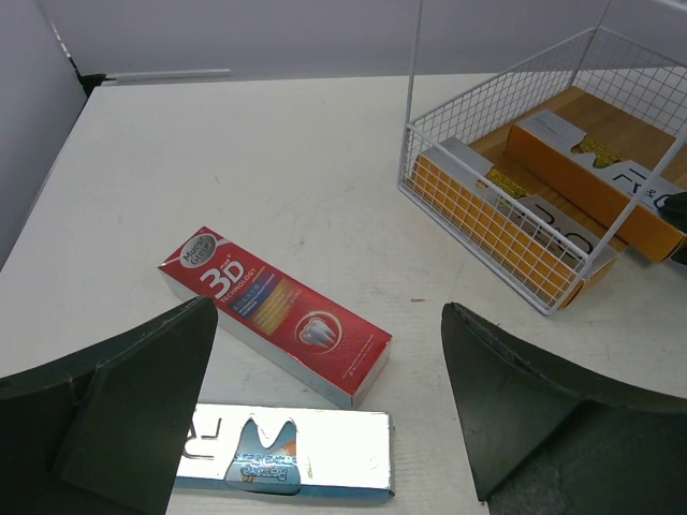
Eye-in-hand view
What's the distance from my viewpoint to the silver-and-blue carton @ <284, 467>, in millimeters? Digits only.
259
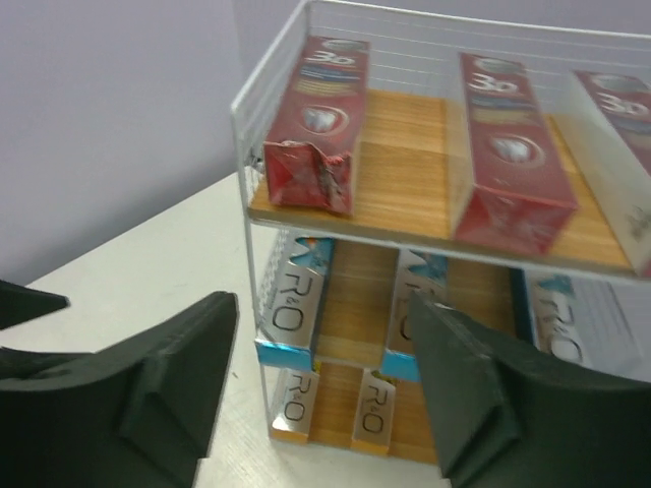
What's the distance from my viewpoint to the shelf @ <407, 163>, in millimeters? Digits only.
293
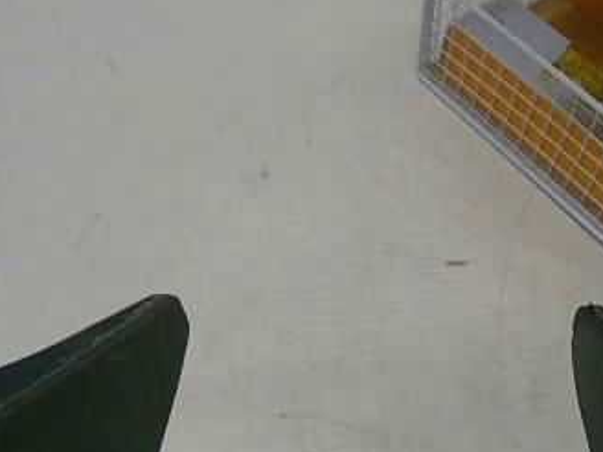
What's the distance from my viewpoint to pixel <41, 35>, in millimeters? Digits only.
501
